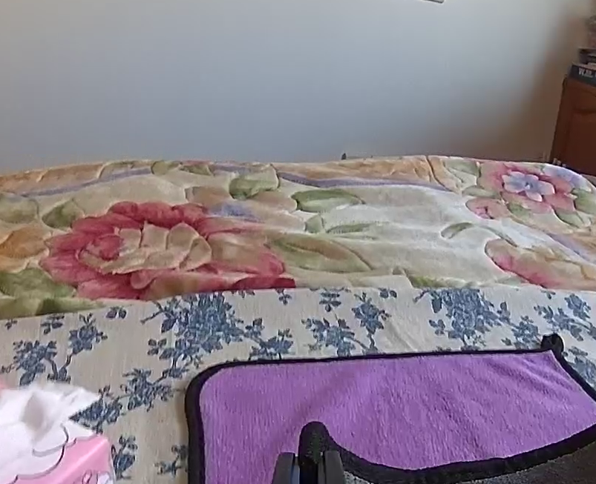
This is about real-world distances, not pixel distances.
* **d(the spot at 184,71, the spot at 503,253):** 115 centimetres
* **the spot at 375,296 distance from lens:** 47 centimetres
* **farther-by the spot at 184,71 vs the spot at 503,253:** 85 centimetres
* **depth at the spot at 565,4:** 163 centimetres
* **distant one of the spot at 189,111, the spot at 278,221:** the spot at 189,111
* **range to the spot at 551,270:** 63 centimetres
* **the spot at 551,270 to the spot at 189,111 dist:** 119 centimetres
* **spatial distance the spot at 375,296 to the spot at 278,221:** 26 centimetres
